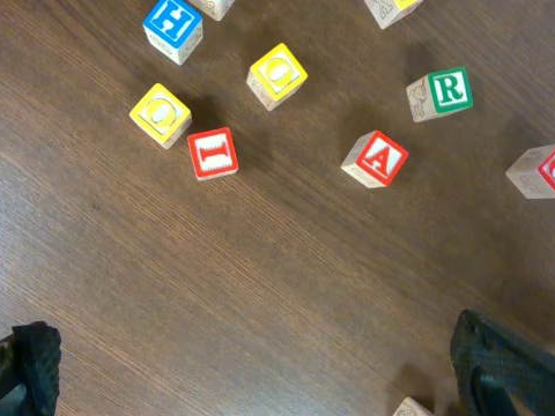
Tell me the sideways offset of the cube at 548,171 relative to the end effector. Tell me briefly.
Estimate: 9.0 inches to the right.
Approach-axis distance from fingertips to the cube at 548,171, please. Tell me briefly.
The cube at 548,171: 7.5 inches.
